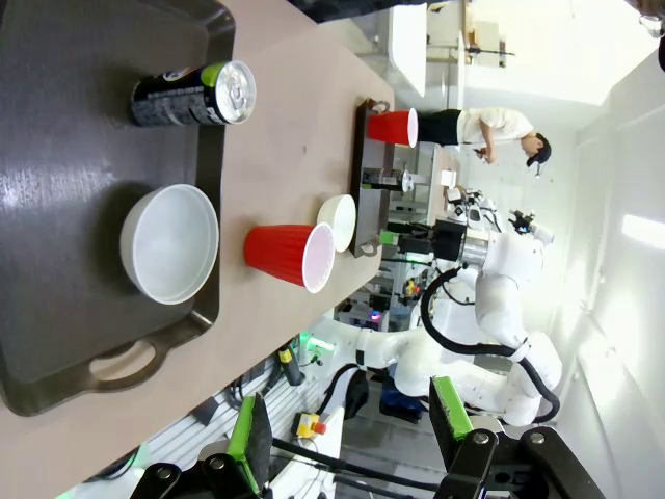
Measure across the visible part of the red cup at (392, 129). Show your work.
Real span: about 8.6 cm
Opposite edges: (392, 111), (392, 145)
Apparent span = 145 - 111 = 34 px
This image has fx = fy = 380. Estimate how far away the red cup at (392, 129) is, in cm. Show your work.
Depth = focal length * real span / apparent span = 380 * 8.6 / 34 = 96.1 cm
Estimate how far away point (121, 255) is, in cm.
32.6
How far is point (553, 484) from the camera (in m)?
0.069
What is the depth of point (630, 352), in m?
2.290
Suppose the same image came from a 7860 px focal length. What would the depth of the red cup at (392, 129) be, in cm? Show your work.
Depth = focal length * real span / apparent span = 7860 * 8.6 / 34 = 1988.1 cm
